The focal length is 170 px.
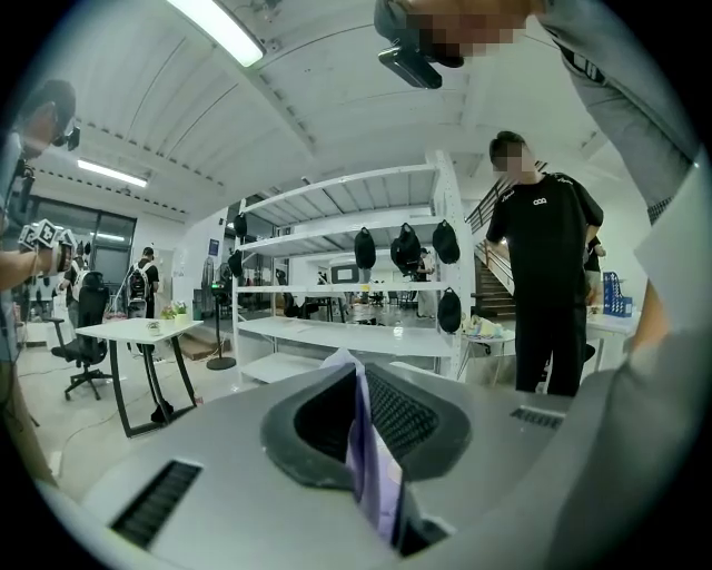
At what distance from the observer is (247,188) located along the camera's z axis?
2333 millimetres

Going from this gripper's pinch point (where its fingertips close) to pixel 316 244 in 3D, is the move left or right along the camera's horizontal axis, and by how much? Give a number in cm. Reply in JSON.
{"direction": "left", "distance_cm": 39.7}

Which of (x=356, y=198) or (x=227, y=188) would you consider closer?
(x=356, y=198)

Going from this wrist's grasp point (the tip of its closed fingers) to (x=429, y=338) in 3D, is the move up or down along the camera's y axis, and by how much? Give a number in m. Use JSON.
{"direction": "down", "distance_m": 0.369}

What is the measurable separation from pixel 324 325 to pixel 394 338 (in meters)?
0.731

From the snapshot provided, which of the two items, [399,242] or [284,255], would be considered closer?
[399,242]

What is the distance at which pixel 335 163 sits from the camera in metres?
1.843

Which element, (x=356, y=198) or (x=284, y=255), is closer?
(x=356, y=198)

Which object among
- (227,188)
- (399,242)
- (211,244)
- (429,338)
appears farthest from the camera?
(211,244)

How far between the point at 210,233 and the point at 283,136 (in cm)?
372.8

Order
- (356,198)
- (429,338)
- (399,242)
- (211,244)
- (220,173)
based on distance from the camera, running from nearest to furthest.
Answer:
(399,242)
(429,338)
(356,198)
(220,173)
(211,244)

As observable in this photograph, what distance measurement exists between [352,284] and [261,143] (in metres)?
2.237

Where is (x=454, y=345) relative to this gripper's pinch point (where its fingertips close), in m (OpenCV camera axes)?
(0.596, 0.329, 0.812)

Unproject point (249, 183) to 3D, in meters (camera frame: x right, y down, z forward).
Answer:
(-1.811, -1.710, 2.289)

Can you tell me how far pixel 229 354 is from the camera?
6.869 feet

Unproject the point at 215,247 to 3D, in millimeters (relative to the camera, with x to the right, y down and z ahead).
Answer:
(-3926, -1016, 3771)

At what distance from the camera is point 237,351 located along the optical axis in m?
1.471

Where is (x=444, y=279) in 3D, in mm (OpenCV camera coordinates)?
(776, -39, 1392)

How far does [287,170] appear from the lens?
2.048 m

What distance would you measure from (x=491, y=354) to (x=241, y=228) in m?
2.869

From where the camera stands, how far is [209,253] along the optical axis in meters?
3.610

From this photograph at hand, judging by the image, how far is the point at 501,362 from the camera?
1286 millimetres

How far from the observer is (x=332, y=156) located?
182.4 cm

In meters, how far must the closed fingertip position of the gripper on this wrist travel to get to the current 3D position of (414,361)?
1.721

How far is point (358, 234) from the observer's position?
1052mm

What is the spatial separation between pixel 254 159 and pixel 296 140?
90.8 centimetres

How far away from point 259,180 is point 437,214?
2.666 meters
